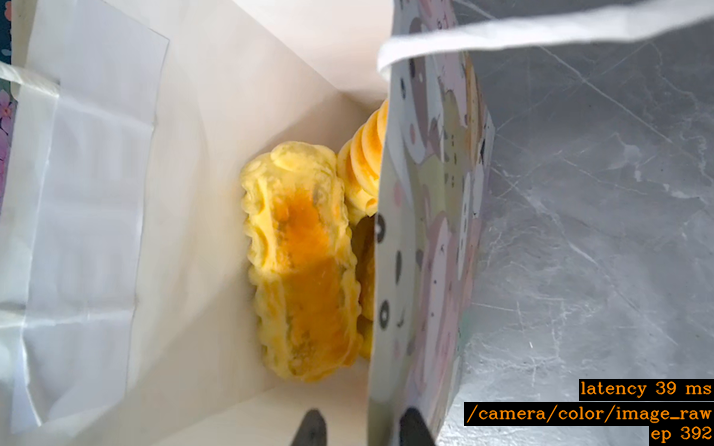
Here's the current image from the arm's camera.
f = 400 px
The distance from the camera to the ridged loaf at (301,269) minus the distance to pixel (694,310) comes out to -46 mm.
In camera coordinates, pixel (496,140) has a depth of 332 mm.
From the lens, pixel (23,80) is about 132 mm away.
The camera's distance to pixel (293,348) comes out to 237 mm.
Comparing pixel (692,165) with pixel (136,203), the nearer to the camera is pixel (136,203).
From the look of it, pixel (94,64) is 147 mm from the camera.
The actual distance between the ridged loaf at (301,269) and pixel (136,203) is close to 92 mm.
